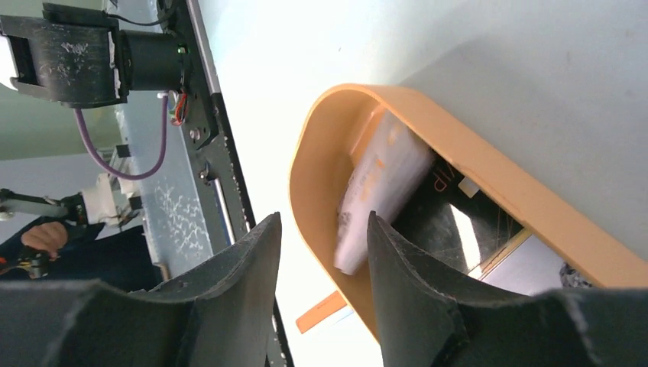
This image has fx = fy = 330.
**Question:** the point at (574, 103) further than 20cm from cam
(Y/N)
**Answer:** N

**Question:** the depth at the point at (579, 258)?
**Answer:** Its depth is about 9.4cm.

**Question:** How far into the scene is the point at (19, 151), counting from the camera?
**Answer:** I'd estimate 157.8cm.

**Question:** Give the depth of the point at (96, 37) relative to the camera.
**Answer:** It's about 29.4cm away.

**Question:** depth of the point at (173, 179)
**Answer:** I'd say 52.2cm.

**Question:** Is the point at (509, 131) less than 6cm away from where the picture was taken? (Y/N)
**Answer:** N

